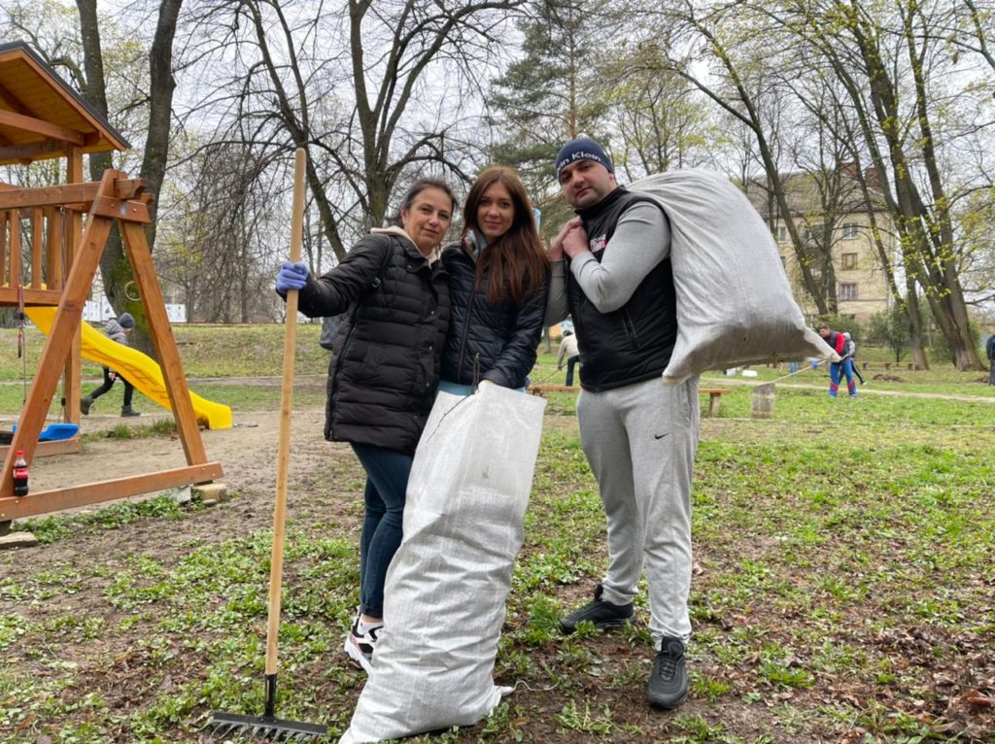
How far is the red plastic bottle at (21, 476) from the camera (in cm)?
426.2
